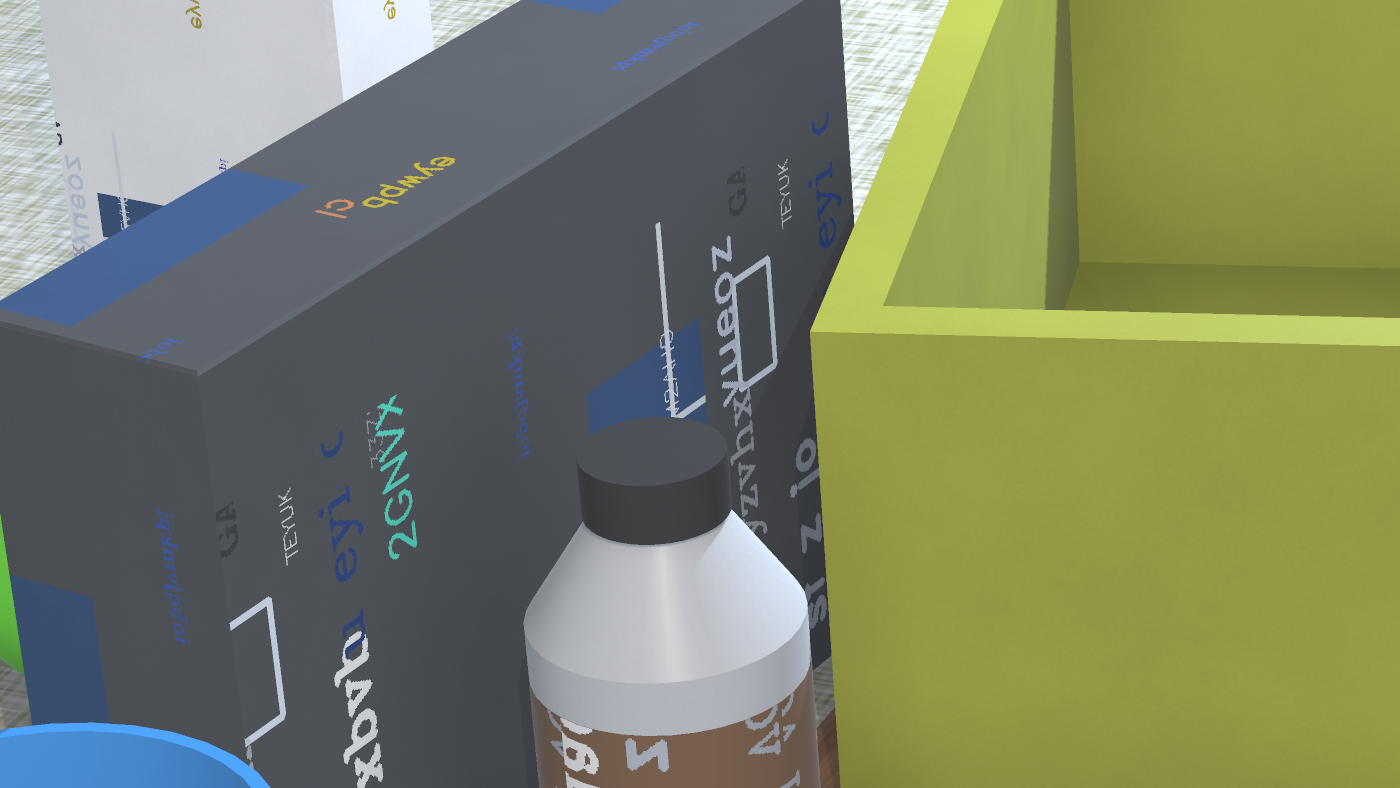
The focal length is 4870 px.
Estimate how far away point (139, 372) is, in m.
0.919
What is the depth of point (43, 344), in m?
0.931
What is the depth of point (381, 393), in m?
0.959
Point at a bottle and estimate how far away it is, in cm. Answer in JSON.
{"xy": [668, 629], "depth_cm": 95.2}
